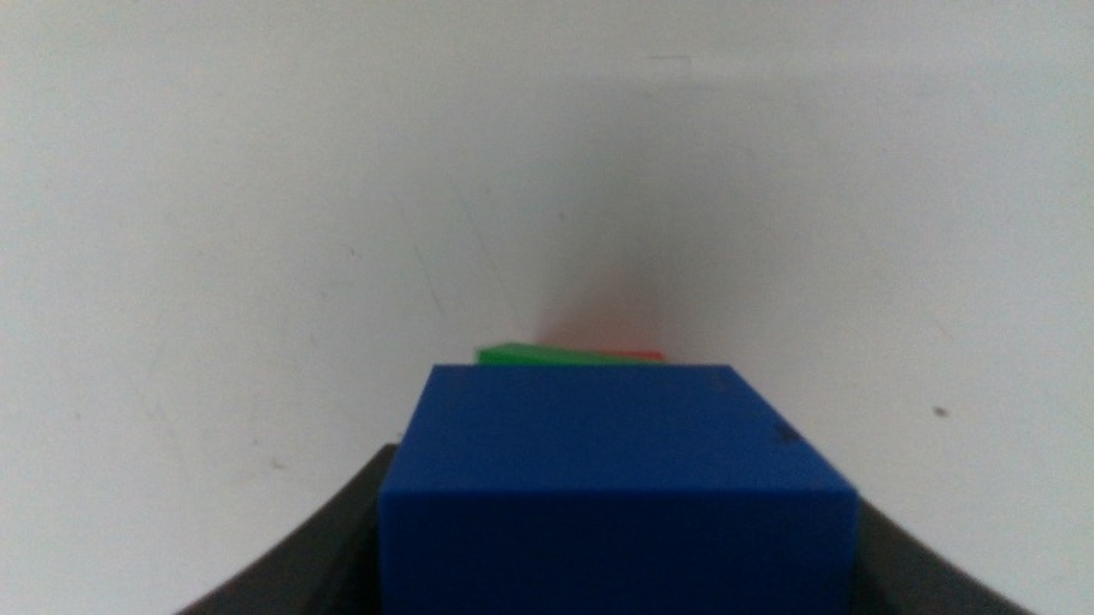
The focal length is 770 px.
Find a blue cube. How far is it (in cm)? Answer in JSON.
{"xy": [602, 489], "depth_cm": 10.2}
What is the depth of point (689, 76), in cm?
28.8
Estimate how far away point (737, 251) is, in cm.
28.5
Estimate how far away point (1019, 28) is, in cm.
27.9
